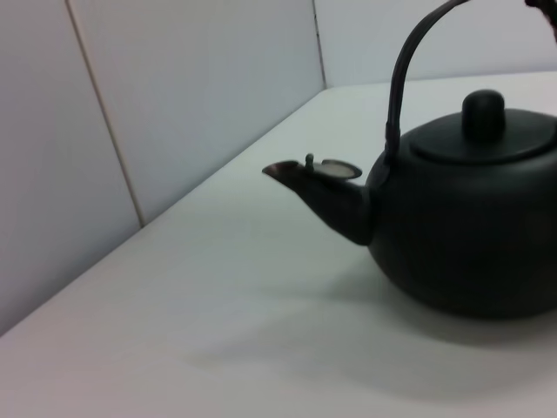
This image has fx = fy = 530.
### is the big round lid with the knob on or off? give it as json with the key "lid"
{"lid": "on"}

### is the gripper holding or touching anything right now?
nothing that can be seen

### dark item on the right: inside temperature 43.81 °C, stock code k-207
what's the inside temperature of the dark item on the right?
the inside temperature is 43.81 °c.

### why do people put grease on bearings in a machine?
grease cuts friction and wear so the parts turn smoothly and last longer.

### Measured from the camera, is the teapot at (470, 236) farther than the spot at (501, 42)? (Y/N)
N

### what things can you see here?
black teapot, white surface, pale walls

